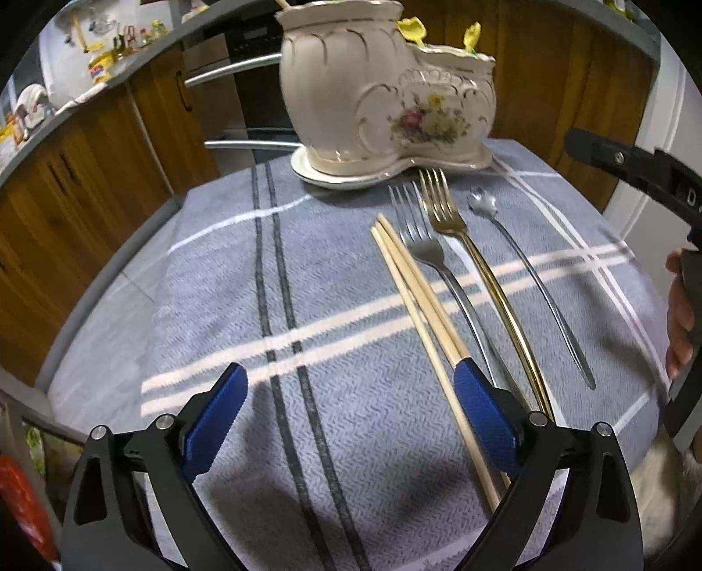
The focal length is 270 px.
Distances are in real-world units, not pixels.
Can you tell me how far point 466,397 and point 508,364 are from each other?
4.5 centimetres

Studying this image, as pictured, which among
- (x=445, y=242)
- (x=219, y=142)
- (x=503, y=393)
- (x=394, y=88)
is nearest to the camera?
(x=503, y=393)

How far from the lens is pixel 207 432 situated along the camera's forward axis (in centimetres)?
7.1

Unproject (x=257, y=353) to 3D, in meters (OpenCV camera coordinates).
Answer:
(-0.050, 0.033, 0.134)

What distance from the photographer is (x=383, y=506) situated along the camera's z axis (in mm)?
88

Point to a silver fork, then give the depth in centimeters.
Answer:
(426,251), 17.1 centimeters

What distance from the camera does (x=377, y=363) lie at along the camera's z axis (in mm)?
129

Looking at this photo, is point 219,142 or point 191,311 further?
point 219,142

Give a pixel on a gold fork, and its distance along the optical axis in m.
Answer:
(482, 267), 0.160 m

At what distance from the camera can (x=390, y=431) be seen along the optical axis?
0.357ft

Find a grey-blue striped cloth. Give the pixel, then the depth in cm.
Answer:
(307,308), 15.0 cm

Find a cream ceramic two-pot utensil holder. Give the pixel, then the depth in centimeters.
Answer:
[386,92], 13.5 centimeters

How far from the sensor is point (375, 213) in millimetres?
196

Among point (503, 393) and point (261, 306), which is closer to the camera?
point (503, 393)

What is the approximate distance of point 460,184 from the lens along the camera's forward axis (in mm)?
218

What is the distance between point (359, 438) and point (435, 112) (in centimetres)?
20.9

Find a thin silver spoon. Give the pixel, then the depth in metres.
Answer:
[537,280], 0.152 metres

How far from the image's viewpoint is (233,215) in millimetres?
205

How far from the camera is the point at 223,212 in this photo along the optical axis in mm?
209

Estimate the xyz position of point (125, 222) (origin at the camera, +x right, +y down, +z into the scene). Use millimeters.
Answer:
(-1003, -302, 856)

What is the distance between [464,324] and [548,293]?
7.1cm

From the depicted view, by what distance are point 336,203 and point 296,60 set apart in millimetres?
115
